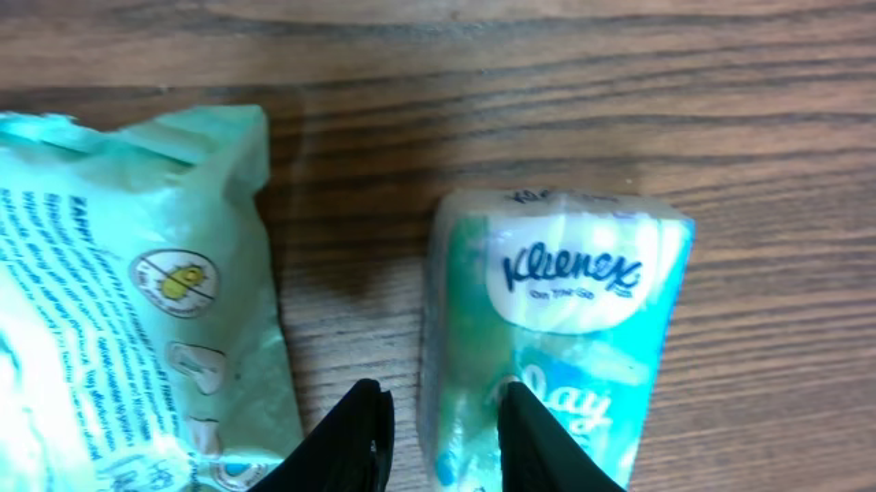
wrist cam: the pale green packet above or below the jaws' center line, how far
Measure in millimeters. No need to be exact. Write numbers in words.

Nine millimetres up

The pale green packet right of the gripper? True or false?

False

